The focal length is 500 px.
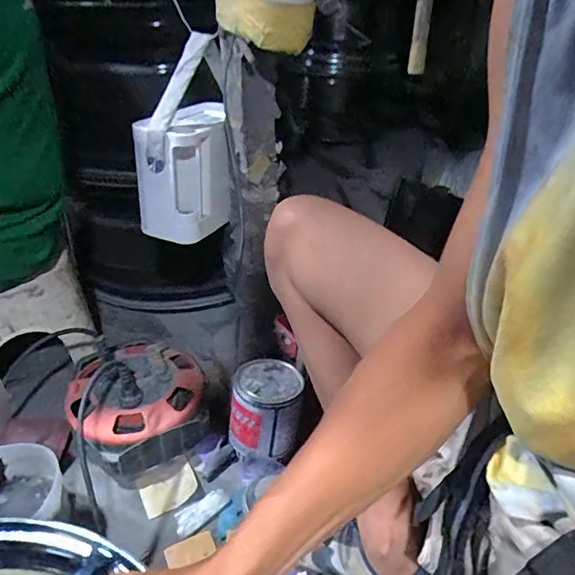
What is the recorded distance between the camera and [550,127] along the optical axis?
0.254m

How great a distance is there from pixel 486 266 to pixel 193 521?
1.758ft

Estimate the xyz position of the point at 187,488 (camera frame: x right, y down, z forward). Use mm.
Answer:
(-138, 277, 693)

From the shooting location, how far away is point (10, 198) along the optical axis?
733mm

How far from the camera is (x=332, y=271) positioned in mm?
539

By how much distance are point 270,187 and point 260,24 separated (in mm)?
224

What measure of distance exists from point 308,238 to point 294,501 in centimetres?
29.6

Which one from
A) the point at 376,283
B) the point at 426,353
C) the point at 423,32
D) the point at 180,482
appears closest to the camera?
the point at 426,353

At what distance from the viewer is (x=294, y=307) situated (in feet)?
1.879

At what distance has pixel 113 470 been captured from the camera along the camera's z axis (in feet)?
2.245

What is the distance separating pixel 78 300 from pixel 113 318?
0.665ft

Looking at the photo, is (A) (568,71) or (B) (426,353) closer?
(A) (568,71)

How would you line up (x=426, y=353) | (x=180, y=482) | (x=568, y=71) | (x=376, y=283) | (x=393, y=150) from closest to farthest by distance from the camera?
(x=568, y=71) → (x=426, y=353) → (x=376, y=283) → (x=180, y=482) → (x=393, y=150)

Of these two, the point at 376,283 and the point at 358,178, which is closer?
the point at 376,283

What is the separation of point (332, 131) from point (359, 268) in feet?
3.089

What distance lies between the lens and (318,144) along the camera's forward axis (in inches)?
53.49

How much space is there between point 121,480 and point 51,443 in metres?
0.115

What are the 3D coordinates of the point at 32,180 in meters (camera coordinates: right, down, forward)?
(-0.375, -0.157, 0.735)

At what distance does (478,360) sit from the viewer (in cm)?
36.3

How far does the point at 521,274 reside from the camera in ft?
0.839

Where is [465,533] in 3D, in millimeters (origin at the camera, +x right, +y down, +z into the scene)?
(148, 204, 416)

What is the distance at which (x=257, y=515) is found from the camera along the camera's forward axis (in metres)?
0.335

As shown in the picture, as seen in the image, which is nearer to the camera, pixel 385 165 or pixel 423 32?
pixel 423 32
